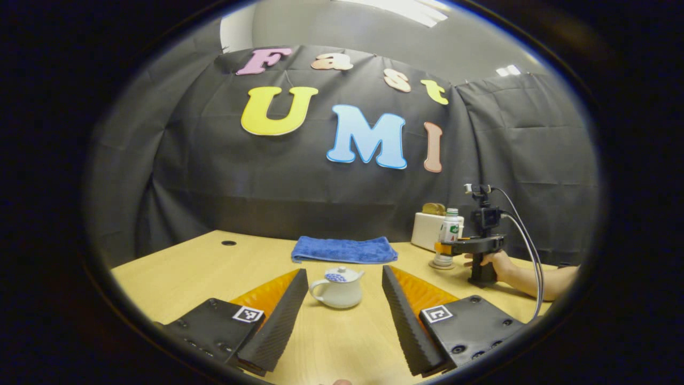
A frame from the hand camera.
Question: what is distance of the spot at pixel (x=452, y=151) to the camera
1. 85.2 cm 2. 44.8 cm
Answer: 1

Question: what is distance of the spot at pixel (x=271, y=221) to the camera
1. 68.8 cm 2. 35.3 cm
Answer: 1

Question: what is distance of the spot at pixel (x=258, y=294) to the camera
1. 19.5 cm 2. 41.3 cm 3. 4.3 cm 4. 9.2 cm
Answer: 4

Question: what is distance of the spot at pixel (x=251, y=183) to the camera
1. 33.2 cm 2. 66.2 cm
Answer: 2

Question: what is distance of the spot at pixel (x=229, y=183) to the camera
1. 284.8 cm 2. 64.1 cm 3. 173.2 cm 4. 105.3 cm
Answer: 2

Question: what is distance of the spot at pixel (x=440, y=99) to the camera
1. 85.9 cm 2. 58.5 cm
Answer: 1

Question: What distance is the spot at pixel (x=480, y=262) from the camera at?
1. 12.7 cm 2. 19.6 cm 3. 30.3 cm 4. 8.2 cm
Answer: 3

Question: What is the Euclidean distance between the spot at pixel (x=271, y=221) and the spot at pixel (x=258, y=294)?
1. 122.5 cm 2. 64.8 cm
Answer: 2

